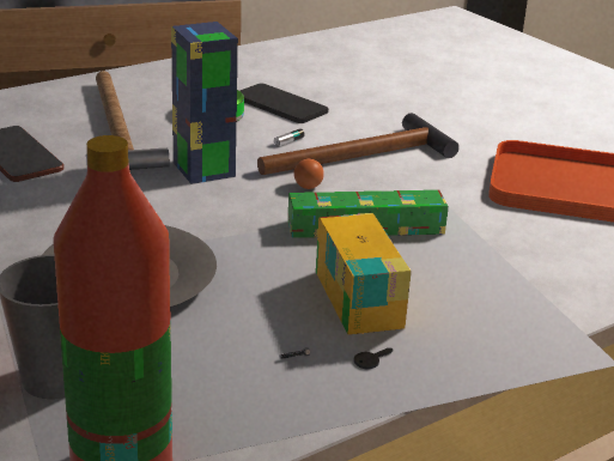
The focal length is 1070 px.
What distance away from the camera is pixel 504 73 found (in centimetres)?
184.3

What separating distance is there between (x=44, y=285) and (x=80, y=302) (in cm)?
24.3

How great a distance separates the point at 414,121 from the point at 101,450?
855 millimetres

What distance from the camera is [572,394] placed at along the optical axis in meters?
2.48

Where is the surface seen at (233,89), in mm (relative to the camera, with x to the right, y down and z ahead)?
(-94, -183, 1381)

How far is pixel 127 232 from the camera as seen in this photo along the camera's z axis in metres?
0.79

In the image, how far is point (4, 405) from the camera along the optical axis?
1.00 m

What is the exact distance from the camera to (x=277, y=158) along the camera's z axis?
1.45 meters

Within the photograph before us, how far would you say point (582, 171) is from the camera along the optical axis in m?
1.50

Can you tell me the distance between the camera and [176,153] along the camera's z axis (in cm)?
145.2

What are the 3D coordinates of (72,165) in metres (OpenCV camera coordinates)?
(-0.320, -0.088, 1.452)

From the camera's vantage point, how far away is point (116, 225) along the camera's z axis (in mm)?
782

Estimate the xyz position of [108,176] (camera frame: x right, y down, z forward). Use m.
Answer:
(-0.145, -0.039, 0.778)

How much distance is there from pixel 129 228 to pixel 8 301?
224 millimetres

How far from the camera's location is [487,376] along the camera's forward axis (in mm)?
1078
